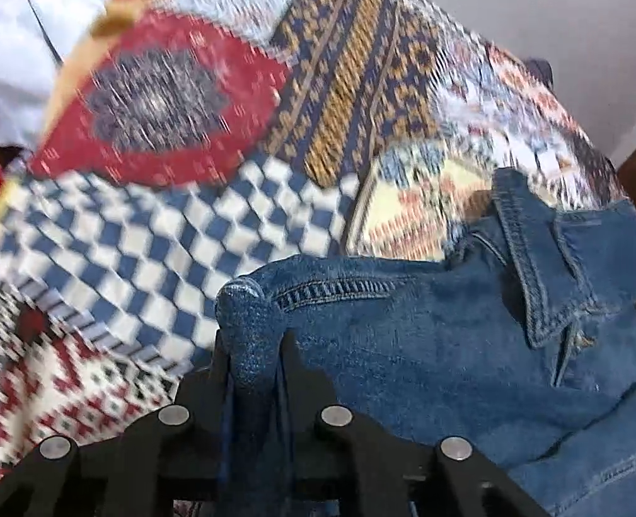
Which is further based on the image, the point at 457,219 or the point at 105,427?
the point at 457,219

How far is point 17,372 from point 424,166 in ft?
0.88

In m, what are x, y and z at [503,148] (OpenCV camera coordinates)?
(0.164, -0.092, 0.301)

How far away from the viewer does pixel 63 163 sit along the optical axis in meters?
0.21

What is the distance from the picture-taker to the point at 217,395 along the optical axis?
84 millimetres

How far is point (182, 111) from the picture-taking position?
270 millimetres

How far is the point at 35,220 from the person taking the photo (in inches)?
5.91

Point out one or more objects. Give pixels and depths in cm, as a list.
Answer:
- blue denim jacket (476, 360): 14.8 cm
- patchwork bedspread (193, 140): 26.4 cm

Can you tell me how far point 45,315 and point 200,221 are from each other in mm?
92

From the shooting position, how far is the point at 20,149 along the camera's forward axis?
30.8cm

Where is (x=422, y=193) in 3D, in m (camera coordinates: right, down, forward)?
(0.071, -0.042, 0.252)

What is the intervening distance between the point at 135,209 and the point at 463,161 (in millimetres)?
231

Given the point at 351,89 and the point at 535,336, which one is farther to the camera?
the point at 351,89

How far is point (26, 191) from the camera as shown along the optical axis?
189 millimetres

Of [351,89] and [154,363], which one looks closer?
[154,363]

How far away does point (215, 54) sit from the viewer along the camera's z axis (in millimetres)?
294

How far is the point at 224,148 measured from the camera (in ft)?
0.83

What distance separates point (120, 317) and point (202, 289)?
0.142 ft
